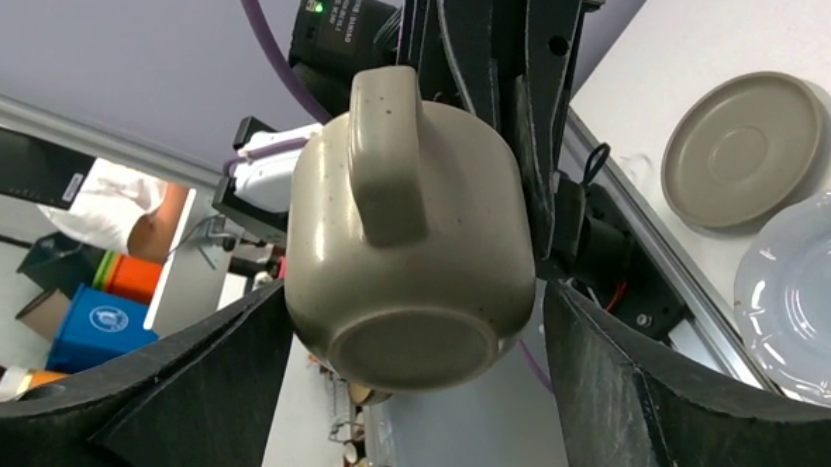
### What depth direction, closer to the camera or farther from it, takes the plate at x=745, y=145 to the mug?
Closer

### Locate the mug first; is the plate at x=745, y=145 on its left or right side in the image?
Right

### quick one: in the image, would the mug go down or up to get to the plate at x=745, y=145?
Up

